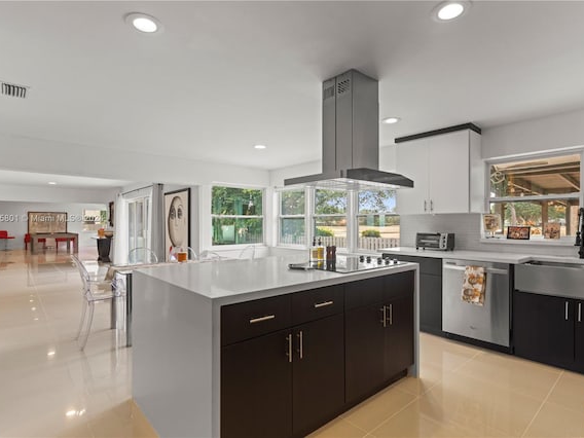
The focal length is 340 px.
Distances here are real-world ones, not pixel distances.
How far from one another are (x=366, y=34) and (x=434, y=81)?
96 cm

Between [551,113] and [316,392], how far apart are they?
11.6ft

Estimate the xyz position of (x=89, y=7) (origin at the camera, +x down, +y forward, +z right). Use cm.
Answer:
(-111, 183, -106)

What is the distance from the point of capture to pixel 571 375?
286 centimetres

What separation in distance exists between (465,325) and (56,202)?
12.3 m

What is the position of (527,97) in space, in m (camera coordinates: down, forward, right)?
(-1.09, 3.02, 2.11)

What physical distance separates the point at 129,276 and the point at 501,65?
3.96 meters

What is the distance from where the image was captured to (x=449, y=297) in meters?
3.70

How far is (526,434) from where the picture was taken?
2.07 metres

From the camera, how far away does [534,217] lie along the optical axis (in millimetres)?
3817

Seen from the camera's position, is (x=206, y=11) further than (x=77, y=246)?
No

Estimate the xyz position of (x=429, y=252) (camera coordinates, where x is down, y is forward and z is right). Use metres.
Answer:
(0.40, 4.05, 1.64)

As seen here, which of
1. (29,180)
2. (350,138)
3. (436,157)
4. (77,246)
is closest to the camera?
(350,138)

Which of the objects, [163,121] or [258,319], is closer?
[258,319]

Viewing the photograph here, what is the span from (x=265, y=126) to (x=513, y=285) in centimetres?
310

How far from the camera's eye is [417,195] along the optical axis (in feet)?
14.0

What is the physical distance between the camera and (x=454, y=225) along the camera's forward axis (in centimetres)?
432

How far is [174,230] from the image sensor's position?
7.32 metres

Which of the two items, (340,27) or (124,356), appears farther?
(124,356)

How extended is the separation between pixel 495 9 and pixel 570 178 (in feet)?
8.70

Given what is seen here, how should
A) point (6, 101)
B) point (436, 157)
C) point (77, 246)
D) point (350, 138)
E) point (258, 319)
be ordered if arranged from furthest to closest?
1. point (77, 246)
2. point (436, 157)
3. point (6, 101)
4. point (350, 138)
5. point (258, 319)

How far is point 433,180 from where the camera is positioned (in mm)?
4110

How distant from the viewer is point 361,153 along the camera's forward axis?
8.85 feet
